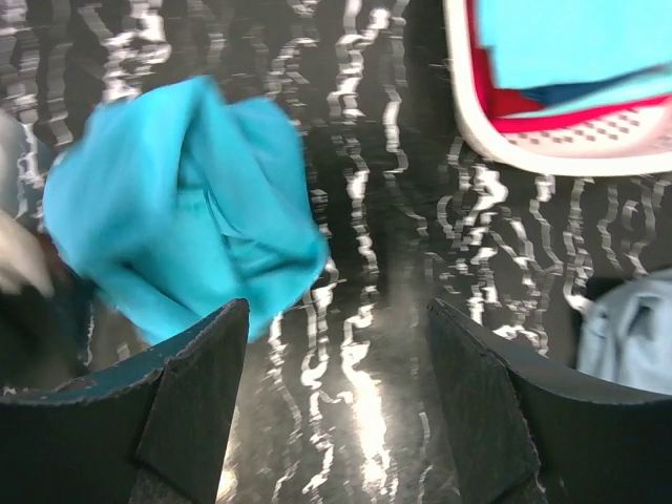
Prompt: Is it the case that the point at (537,383) lies farther from the camera than the point at (469,363)?
a: No b: Yes
Response: a

Prompt: Is it the case that the point at (126,482) lies farther from the camera than the point at (328,143)?
a: Yes b: No
Response: b

Prompt: Is it the case that the point at (3,177) lies farther from the camera than the point at (546,105)?
a: Yes b: No
Response: a

Prompt: Along the viewing direction, how far away is the point at (260,484)?
a: 13 cm b: 27 cm c: 39 cm d: 19 cm
Response: c

Prompt: How far from the point at (546,105) is the point at (3,177)?
a: 416 cm b: 205 cm c: 50 cm d: 101 cm
Response: c

Prompt: Estimate how far the point at (537,383) lies from the point at (126,482) in the physical scene.
a: 34 cm b: 16 cm c: 7 cm
Response: c

